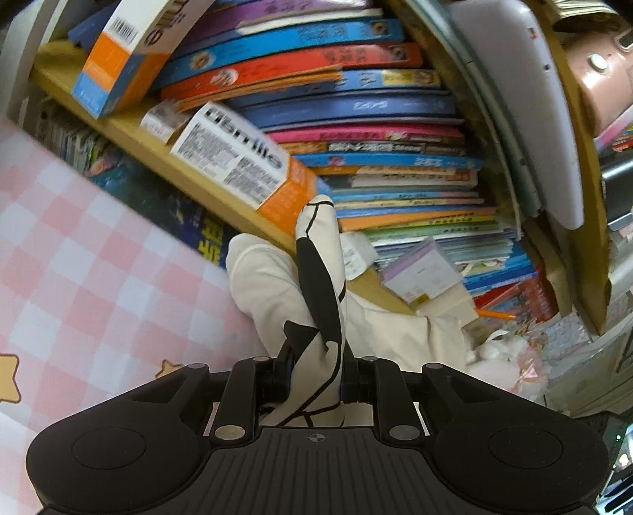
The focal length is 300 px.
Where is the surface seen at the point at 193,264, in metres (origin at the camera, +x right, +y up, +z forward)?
(-0.093, -0.005, 0.214)

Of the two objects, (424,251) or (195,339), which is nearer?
(195,339)

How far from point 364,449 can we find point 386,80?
26.5 centimetres

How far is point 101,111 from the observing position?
0.153 metres

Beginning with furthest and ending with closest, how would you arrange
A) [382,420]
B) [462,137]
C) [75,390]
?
[462,137]
[75,390]
[382,420]

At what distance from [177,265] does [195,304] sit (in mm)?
33

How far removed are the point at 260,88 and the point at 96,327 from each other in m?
0.203

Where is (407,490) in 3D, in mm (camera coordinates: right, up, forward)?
(16, -42, 40)

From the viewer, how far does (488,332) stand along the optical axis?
412 millimetres

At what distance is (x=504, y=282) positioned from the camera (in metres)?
0.383

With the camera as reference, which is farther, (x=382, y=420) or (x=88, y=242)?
(x=88, y=242)

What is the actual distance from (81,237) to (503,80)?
1.026ft

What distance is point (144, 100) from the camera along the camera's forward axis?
0.200 meters

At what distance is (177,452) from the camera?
4.8 centimetres

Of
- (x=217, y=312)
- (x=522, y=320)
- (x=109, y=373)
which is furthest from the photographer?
(x=522, y=320)

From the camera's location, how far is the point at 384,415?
0.215ft

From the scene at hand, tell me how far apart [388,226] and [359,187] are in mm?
59

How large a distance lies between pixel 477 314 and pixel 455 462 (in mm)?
370

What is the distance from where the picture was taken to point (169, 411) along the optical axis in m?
0.062

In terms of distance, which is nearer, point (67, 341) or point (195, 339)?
point (67, 341)

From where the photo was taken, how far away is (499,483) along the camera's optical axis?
0.117 feet

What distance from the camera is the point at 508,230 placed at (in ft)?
1.122

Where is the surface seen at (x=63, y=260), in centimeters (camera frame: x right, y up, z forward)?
(-15.3, 0.1, 13.2)
